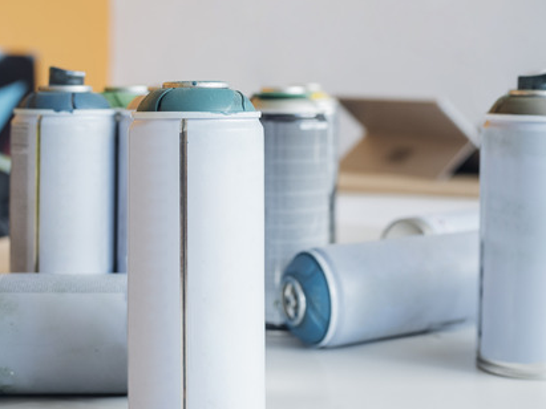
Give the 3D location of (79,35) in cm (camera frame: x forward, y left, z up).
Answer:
(423, 82, 72)

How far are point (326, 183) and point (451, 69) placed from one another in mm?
3323

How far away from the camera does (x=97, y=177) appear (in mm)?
851

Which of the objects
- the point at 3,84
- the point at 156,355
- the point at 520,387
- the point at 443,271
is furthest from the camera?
the point at 3,84

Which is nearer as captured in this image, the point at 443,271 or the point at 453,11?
the point at 443,271

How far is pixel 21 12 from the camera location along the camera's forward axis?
375 centimetres

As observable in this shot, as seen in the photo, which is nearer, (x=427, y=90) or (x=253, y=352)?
(x=253, y=352)

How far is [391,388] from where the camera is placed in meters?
0.73

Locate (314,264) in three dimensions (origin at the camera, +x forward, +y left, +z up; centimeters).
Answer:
(81, -3, -5)

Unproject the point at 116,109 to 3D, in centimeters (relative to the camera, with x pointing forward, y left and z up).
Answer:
(89, 14, 8)

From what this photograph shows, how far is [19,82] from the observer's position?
347 cm

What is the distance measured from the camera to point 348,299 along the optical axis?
0.80 metres

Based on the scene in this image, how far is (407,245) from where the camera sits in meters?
0.87

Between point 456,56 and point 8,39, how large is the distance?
178 cm

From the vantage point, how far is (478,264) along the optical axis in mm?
862

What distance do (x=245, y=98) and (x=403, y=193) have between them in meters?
1.48

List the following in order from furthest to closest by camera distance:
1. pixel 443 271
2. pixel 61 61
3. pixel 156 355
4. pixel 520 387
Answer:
pixel 61 61
pixel 443 271
pixel 520 387
pixel 156 355

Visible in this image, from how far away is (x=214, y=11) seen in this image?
14.5ft

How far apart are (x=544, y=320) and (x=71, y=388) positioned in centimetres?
34

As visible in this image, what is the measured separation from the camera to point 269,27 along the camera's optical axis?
14.2 feet

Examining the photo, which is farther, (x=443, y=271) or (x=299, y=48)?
(x=299, y=48)

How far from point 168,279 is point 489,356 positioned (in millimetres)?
312
